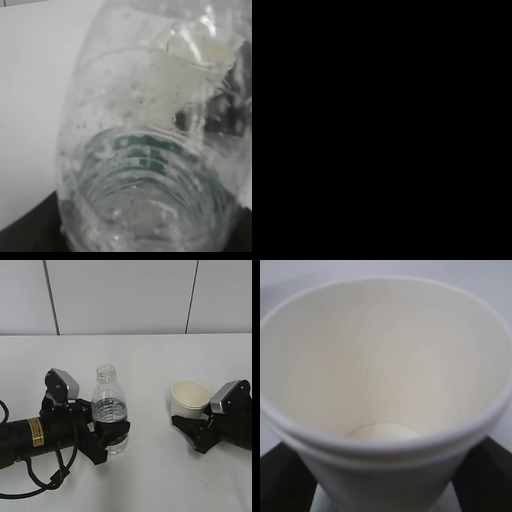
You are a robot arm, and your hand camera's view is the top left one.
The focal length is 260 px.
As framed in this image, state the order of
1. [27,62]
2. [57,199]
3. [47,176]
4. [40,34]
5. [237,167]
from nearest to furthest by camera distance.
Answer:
[57,199] < [47,176] < [237,167] < [27,62] < [40,34]

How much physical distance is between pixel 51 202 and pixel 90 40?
328 mm

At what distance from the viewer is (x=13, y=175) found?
18.4 cm

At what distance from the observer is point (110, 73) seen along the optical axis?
313mm

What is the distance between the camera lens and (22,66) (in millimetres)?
294

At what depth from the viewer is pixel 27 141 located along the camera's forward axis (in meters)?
0.210

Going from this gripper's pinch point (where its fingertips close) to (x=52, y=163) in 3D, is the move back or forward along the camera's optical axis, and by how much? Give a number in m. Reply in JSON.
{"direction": "forward", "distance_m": 0.077}

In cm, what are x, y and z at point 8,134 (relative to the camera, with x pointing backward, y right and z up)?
(-21.3, -9.3, -0.7)

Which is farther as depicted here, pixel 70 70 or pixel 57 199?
pixel 70 70

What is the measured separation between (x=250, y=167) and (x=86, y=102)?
0.561ft

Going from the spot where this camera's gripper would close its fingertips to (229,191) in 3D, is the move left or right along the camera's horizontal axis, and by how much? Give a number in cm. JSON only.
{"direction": "right", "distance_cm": 7.6}

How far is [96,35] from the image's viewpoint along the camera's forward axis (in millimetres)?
394

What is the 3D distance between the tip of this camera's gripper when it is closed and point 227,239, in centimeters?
4.4

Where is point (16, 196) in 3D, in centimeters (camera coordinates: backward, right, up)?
(-17.3, -7.0, -4.5)

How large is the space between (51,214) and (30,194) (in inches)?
3.95

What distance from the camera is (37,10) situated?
1.447 ft

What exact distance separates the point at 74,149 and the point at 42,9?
1.096 feet

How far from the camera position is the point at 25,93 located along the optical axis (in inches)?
10.13

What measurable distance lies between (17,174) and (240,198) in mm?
169

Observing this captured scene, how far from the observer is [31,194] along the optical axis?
175 mm

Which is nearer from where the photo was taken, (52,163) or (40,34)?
(52,163)

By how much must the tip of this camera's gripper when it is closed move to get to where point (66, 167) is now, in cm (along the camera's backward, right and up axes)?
(-8.0, -5.4, 0.0)

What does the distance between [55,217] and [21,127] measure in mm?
155

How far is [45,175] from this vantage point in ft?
0.619

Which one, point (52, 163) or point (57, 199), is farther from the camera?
point (52, 163)

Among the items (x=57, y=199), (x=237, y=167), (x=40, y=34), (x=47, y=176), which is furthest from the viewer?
(x=40, y=34)

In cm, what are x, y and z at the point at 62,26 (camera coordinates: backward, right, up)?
(-40.8, -9.9, 15.6)
